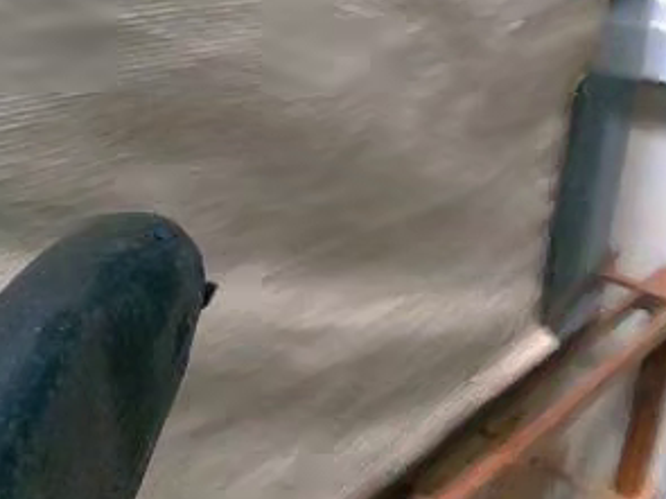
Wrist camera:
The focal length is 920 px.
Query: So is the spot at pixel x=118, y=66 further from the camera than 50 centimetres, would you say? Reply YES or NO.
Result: NO
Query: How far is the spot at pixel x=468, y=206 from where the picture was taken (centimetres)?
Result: 34.5 centimetres
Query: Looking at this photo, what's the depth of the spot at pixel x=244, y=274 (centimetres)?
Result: 26.6 centimetres
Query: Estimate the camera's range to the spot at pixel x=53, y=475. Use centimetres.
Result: 6.9 centimetres
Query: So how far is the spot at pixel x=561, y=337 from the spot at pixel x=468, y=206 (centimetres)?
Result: 14.8 centimetres
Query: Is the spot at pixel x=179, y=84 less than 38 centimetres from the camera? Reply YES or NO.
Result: YES
